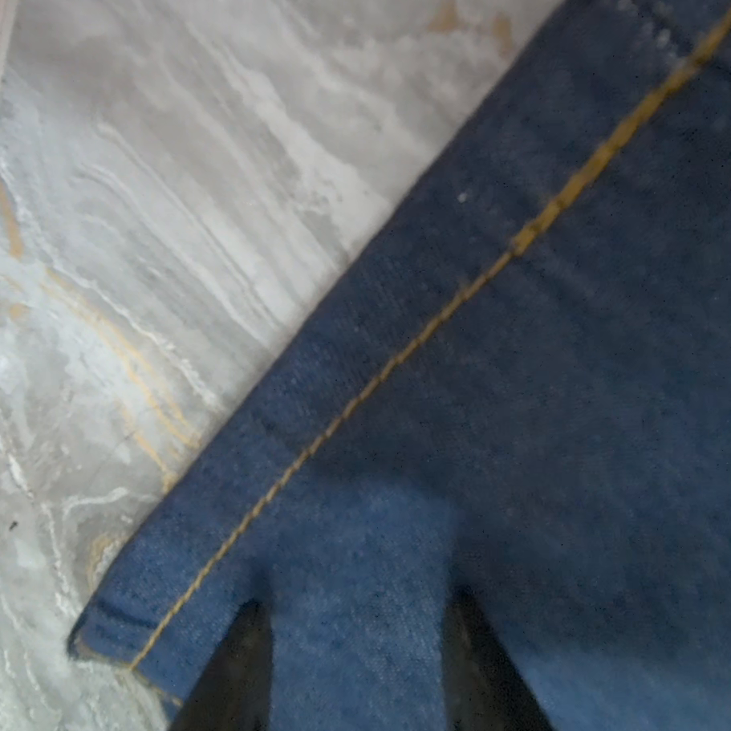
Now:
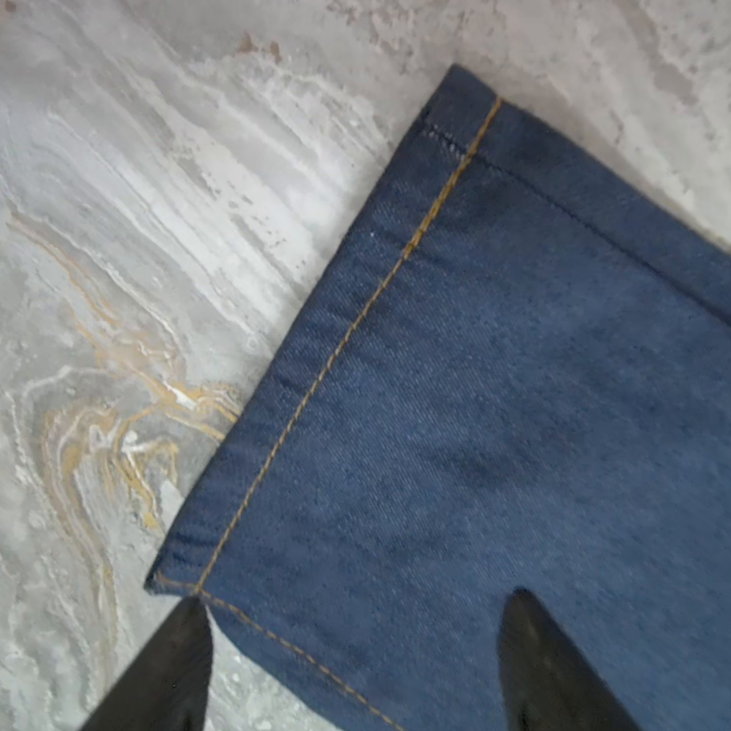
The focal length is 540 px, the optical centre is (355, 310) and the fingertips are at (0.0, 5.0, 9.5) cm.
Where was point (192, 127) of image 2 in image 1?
[332, 163]
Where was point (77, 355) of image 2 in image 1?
[136, 477]
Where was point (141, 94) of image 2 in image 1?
[247, 100]
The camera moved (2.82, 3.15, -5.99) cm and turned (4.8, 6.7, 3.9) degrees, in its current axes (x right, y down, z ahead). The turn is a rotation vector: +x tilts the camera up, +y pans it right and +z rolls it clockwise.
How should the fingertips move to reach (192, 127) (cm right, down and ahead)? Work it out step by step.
Same point in image 1: (332, 163)
Lens distortion: small, but non-square pixels can throw off triangulation
Depth by eye ≈ 14.0 cm
Right of the camera ≈ -4.2 cm
Down from the camera ≈ -4.4 cm
From the fingertips = (right, down, depth) - fingertips = (-4.2, -4.4, 14.0) - (0.0, 5.0, 9.5) = (-4.2, -9.4, 4.5) cm
Between the fingers? no
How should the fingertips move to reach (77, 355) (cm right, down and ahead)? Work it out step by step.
Same point in image 1: (136, 477)
Lens distortion: small
With the camera's turn undone = (136, 477) rotated by (-4.8, -6.7, -3.9) degrees = (65, 558)
Disparity in y = 558 - 355 = 203 px
Pixels from centre = 558 - 310 = 248 px
Depth = (focal length · move down - pixels from centre · move ahead) / disparity = (540 · 3.15 - 248 · (-5.99)) / 203 = (1701 - (-1485.52)) / 203 = 3186.52 / 203 = 15.7 cm
Right of the camera = (x - centre x) · depth / focal length = (77 - 355) · 15.7 / 540 = -8.1 cm
Down from the camera = (y - centre y) · depth / focal length = (355 - 310) · 15.7 / 540 = 1.3 cm
From the fingertips = (right, down, depth) - fingertips = (-8.1, 1.3, 15.7) - (0.0, 5.0, 9.5) = (-8.1, -3.7, 6.2) cm
Between the fingers? no
